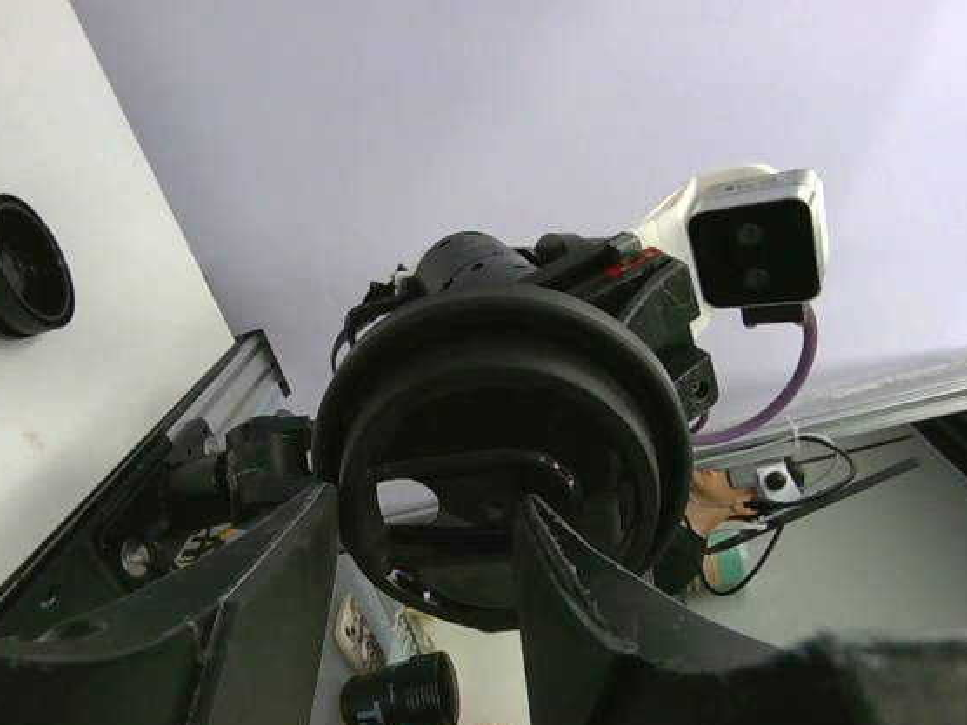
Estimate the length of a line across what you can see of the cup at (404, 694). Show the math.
Real size ≈ 14.2 cm
Edge pixels: (339, 703), (458, 688)
Size in the image = sqrt((458 - 339)^2 + (703 - 688)^2) = 120 px
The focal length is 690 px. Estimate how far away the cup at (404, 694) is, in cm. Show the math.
Distance = focal length * real size / size in the image = 690 * 14.2 / 120 = 81.7 cm
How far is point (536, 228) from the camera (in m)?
0.772
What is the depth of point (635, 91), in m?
0.700
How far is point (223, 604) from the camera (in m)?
0.083
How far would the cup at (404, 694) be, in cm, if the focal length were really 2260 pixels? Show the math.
Distance = focal length * real size / size in the image = 2260 * 14.2 / 120 = 267.4 cm
